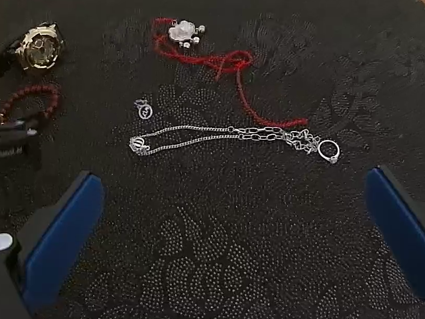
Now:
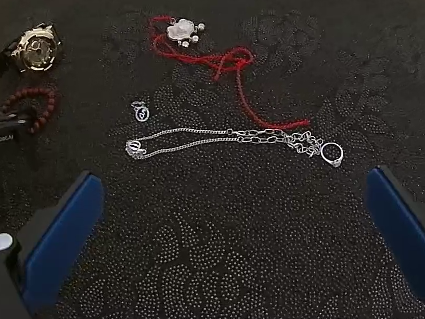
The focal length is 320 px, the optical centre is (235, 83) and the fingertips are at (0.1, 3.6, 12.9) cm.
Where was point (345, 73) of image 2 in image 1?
[341, 75]
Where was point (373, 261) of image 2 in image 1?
[369, 253]
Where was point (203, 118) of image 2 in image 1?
[204, 116]
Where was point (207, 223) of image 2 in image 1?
[210, 217]
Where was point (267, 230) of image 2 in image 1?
[268, 224]
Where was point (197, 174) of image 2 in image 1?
[199, 170]
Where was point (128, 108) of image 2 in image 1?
[131, 107]
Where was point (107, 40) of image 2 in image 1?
[109, 40]
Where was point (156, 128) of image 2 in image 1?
[159, 125]
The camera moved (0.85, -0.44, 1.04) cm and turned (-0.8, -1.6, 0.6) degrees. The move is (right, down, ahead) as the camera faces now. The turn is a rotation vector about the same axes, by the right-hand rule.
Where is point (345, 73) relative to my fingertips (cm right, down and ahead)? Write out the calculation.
Match in image 1: (341, 75)
Lens distortion: small
Without the rotation = (341, 75) rotated by (0.8, 1.6, -0.6) degrees = (351, 69)
Disparity in x = 351 − 345 = 6 px, too small to triangulate
Depth by eye ≈ 30.3 cm
Right of the camera ≈ 10.9 cm
Down from the camera ≈ -1.0 cm
Offset = (right, down, depth) − fingertips = (10.9, -1.0, 30.3) − (0.1, 3.6, 12.9) = (10.8, -4.6, 17.4) cm
Between the fingers? no
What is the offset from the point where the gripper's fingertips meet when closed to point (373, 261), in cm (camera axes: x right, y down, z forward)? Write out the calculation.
Match in image 1: (369, 253)
Lens distortion: too large to triangulate
Depth by eye ≈ 19.2 cm
Right of the camera ≈ 10.1 cm
Down from the camera ≈ 13.0 cm
Offset = (right, down, depth) − fingertips = (10.1, 13.0, 19.2) − (0.1, 3.6, 12.9) = (10.0, 9.4, 6.3) cm
Between the fingers? no
